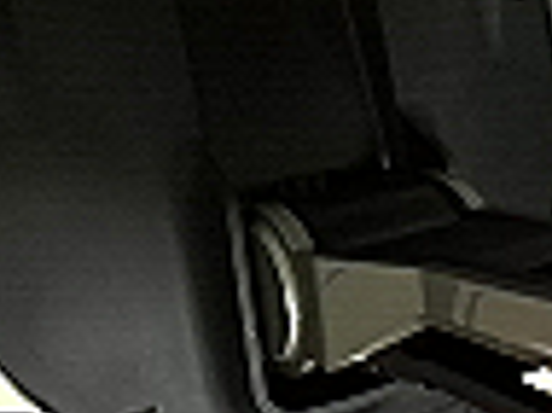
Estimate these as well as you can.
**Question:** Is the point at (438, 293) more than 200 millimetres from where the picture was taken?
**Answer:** Yep

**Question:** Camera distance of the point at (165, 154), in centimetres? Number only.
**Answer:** 40.1

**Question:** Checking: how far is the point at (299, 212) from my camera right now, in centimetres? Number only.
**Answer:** 37.7

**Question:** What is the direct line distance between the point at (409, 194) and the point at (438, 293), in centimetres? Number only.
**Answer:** 15.0

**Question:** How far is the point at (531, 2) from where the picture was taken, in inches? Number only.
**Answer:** 23.1

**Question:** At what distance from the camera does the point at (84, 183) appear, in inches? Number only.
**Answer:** 14.9

